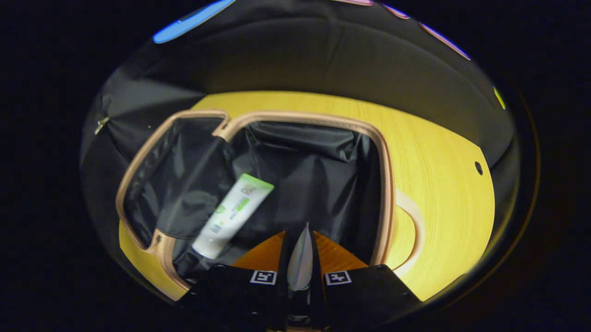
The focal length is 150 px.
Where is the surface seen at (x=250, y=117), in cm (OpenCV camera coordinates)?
(-7.3, -9.5, 21.4)

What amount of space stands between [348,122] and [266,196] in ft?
0.53

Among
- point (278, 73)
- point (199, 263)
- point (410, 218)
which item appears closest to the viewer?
point (199, 263)

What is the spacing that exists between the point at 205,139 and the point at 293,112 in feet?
0.47

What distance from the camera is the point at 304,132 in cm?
20.7

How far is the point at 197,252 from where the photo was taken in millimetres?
124

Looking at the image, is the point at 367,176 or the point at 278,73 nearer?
the point at 367,176

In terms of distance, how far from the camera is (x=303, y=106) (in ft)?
1.07

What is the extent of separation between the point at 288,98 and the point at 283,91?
0.04 m

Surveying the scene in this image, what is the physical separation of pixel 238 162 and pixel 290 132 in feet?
0.32

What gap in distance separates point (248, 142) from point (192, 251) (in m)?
0.22

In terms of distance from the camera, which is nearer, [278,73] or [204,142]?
[204,142]

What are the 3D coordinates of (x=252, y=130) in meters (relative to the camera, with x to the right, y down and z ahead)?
(-0.071, -0.074, 0.227)

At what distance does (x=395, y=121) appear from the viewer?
0.29m

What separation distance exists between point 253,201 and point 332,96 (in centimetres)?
34.9

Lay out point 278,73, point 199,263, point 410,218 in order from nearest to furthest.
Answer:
point 199,263, point 410,218, point 278,73

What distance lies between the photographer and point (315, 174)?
0.711 feet

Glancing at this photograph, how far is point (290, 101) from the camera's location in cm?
34.2

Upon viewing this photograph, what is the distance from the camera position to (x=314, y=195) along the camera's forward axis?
0.654 feet

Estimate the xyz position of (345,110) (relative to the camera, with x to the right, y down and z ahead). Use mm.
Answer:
(118, -162, 312)

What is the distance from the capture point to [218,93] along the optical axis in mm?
398

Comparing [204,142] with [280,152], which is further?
[280,152]

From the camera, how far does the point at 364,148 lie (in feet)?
0.63
